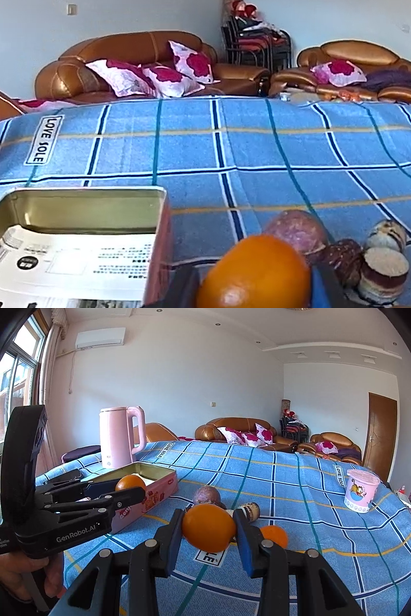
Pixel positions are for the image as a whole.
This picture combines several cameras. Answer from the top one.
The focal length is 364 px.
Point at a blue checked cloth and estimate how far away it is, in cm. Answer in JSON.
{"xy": [264, 155], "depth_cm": 43.8}
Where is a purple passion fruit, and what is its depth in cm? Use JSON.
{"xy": [294, 228], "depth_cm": 24.7}
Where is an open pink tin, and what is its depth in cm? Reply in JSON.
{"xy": [49, 274], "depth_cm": 23.8}
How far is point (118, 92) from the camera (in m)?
2.09
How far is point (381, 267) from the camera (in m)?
0.23
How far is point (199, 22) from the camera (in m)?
3.82
